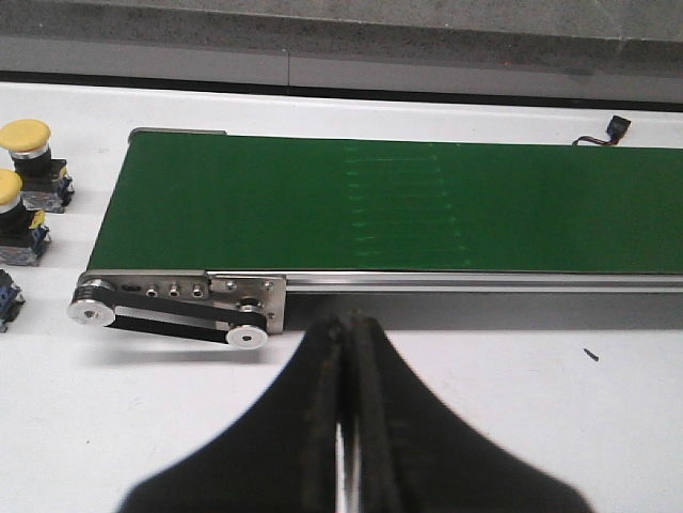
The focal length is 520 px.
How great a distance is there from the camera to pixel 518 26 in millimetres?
586

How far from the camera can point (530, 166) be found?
45.6cm

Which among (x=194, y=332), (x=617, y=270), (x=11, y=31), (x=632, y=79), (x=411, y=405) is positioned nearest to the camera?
(x=411, y=405)

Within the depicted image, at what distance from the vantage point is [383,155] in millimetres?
450

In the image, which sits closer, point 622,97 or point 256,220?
point 256,220

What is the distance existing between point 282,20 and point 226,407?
395 mm

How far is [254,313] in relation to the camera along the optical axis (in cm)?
35.6

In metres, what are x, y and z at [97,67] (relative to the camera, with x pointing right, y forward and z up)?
(-0.274, 0.595, 0.187)

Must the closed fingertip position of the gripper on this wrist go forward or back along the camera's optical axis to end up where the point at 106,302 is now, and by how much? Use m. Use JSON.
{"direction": "forward", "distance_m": 0.208}

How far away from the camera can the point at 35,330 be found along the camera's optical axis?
0.383 m

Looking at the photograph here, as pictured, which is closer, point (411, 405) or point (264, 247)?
point (411, 405)

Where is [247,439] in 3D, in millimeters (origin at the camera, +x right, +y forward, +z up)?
(-12, 66, -25)

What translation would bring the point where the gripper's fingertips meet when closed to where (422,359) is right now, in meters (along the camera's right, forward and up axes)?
(0.061, 0.282, -0.061)

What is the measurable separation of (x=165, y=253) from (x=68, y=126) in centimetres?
28.0

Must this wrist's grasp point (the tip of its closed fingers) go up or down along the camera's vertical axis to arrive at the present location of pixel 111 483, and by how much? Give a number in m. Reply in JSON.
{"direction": "down", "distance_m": 0.116}

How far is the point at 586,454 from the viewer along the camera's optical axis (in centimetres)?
35.9

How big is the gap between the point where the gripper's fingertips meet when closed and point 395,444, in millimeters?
52

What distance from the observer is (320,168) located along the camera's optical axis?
1.418 ft

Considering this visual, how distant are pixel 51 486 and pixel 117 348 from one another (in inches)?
3.72

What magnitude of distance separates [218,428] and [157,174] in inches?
7.61

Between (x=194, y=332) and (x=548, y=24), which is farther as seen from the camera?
(x=548, y=24)

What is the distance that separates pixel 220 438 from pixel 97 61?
0.620 metres

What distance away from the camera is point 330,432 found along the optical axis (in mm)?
69

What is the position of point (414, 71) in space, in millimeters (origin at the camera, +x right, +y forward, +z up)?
(84, 616, 191)

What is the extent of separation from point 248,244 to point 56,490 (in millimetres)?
185

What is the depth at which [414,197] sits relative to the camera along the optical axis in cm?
41.7

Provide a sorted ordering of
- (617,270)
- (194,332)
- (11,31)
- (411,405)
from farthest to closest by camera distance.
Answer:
(11,31) → (617,270) → (194,332) → (411,405)
